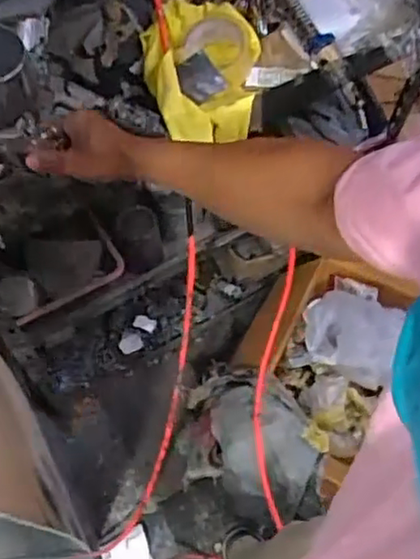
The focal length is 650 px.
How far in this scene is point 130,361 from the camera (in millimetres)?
1448

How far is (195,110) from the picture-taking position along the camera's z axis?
836mm

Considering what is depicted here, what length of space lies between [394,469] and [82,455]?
111.8 cm

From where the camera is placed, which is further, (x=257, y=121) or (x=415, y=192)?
(x=257, y=121)

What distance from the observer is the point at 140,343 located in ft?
4.78

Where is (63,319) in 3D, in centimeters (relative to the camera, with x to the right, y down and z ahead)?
(-24.0, 6.6, 104.9)

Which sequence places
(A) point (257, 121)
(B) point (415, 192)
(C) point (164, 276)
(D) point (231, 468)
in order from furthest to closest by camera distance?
(C) point (164, 276)
(D) point (231, 468)
(A) point (257, 121)
(B) point (415, 192)

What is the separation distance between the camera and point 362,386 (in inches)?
45.96

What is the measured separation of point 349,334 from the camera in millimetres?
1164

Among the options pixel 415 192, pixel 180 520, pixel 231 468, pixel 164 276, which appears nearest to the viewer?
pixel 415 192

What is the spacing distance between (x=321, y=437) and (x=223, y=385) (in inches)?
7.62

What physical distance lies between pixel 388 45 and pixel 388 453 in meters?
0.66

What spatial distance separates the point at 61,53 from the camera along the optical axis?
926 mm

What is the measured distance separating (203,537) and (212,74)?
934 mm

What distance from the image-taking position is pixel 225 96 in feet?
2.83

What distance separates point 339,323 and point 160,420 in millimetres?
501

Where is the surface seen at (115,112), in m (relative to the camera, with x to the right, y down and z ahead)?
(-0.117, -0.206, 0.807)

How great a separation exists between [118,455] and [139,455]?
0.147 feet

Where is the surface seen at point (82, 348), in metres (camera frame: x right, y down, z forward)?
(-0.285, 0.155, 1.426)

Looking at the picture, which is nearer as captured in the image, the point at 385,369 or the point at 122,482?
the point at 385,369

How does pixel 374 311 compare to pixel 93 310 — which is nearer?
pixel 93 310

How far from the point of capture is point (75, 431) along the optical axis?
4.564 ft

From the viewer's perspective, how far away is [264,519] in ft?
3.99
